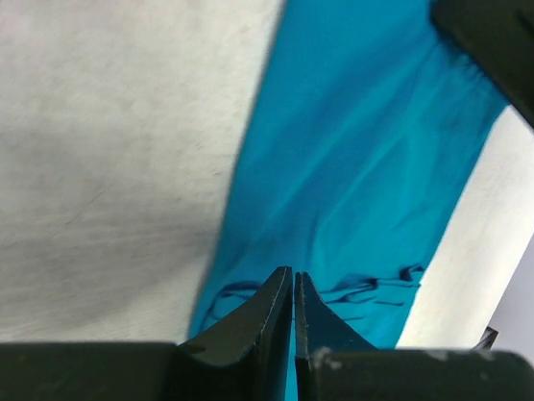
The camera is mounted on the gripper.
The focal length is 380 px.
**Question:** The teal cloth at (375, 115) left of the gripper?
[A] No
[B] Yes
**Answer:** A

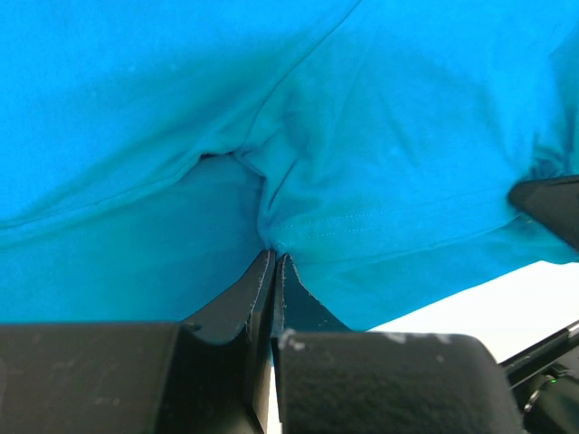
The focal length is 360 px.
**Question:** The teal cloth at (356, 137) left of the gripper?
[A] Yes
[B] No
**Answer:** B

